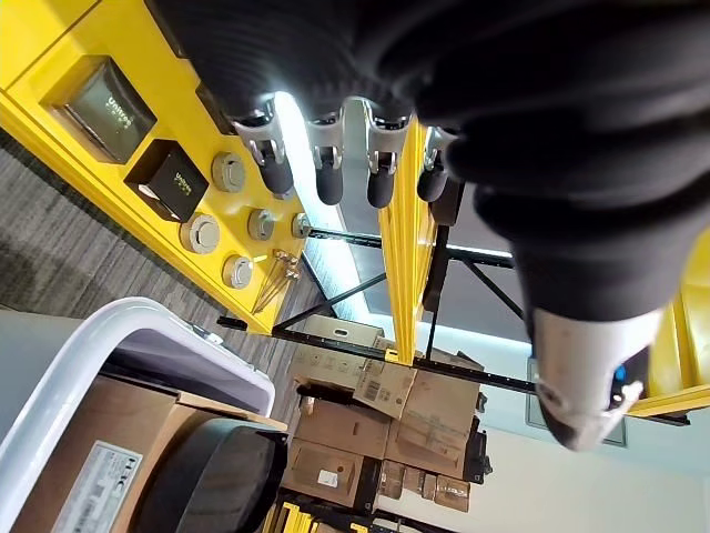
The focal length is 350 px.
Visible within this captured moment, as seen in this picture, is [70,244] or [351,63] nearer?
[351,63]

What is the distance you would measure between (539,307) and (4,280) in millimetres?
839

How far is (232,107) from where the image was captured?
0.312 feet

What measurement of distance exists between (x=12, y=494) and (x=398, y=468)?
1.917 m

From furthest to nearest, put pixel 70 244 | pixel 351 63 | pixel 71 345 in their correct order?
pixel 70 244, pixel 71 345, pixel 351 63

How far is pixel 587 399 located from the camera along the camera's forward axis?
3.14 inches

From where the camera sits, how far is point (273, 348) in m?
1.582

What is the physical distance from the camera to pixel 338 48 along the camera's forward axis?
0.063 meters

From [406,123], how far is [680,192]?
0.331 feet

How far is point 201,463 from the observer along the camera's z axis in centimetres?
30.6

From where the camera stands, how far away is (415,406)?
1589 mm

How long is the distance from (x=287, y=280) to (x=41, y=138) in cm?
74.3

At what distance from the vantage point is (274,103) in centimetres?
9.8

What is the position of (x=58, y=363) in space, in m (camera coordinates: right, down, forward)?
(-0.248, 0.064, 0.281)

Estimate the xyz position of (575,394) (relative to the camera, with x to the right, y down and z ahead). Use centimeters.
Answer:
(5.0, 2.5, 8.0)

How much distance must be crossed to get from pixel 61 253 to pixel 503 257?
45.86 inches

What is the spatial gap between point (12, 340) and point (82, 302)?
48.4 cm

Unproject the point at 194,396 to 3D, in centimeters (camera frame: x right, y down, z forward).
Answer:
(-16.4, 11.0, 34.0)

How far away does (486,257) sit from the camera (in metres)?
1.167

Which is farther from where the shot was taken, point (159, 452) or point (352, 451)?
point (352, 451)

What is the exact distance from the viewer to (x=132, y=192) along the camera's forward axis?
579 millimetres

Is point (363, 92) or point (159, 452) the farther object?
point (159, 452)

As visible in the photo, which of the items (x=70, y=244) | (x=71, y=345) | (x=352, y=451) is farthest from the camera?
(x=352, y=451)
